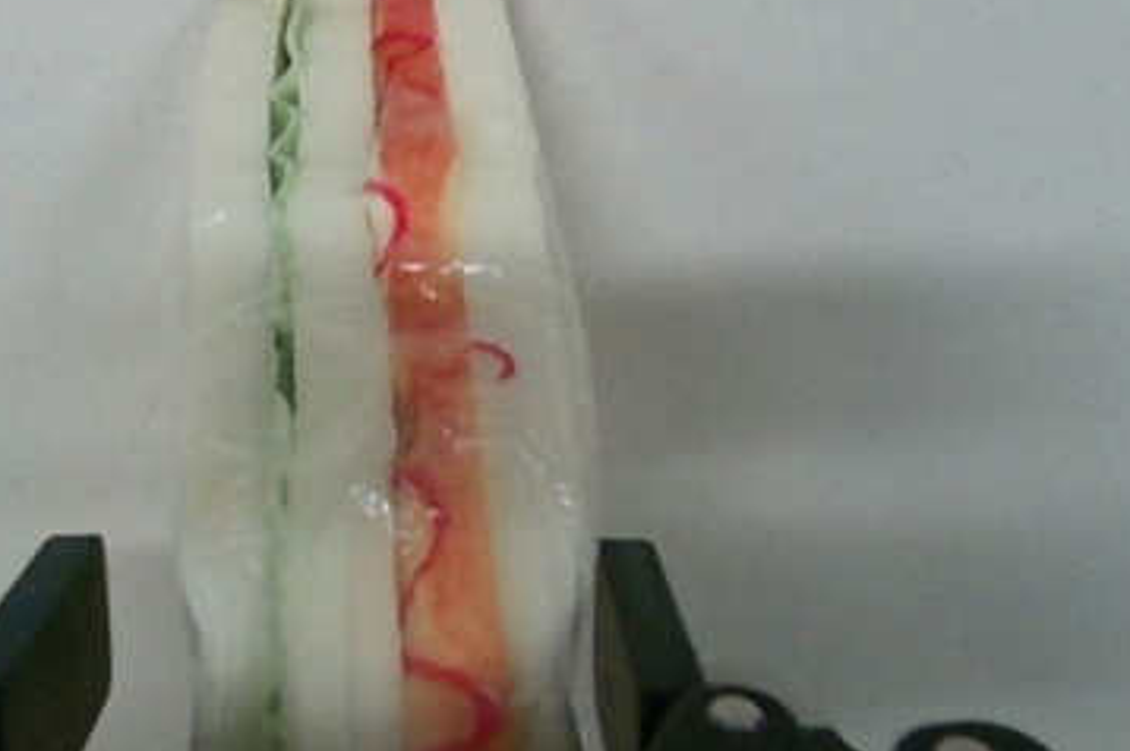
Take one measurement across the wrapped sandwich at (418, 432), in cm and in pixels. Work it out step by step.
Actual size ≈ 5.1 cm
Opposite edges: (180, 430), (594, 435)
Size in the image = √((594 - 180)² + (435 - 430)²) = 414 px
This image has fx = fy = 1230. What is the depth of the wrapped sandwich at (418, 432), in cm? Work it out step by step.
Depth = focal length × actual size / size in the image = 1230 × 5.1 / 414 = 15.2 cm
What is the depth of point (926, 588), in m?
0.225
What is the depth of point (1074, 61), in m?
0.218
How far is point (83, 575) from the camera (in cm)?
15.0
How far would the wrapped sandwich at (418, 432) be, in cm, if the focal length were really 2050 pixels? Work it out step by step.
Depth = focal length × actual size / size in the image = 2050 × 5.1 / 414 = 25.3 cm
